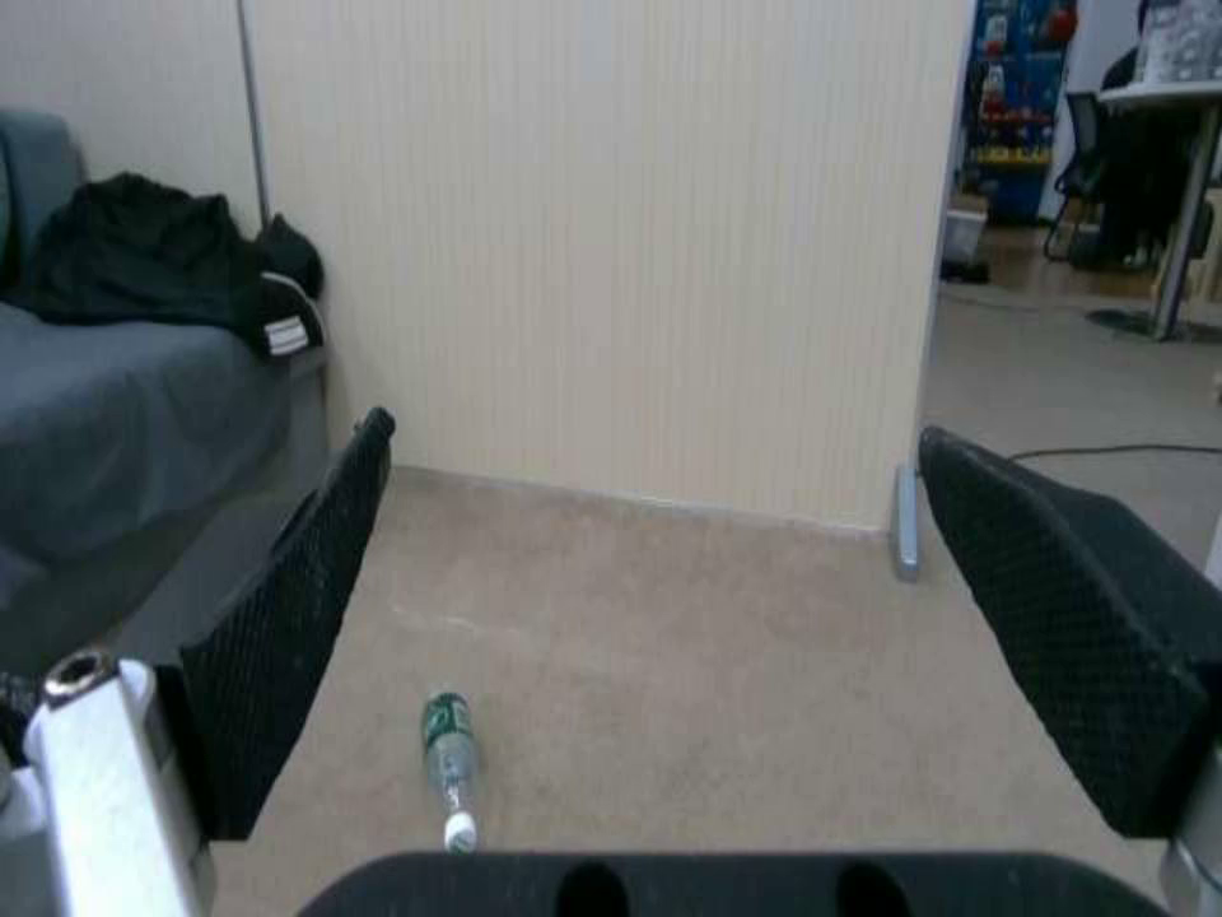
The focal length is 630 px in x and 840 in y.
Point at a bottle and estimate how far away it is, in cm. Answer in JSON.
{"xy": [451, 762], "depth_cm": 67.8}
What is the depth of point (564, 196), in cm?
116.9
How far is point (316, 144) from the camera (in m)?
1.250
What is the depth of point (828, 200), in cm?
107.1
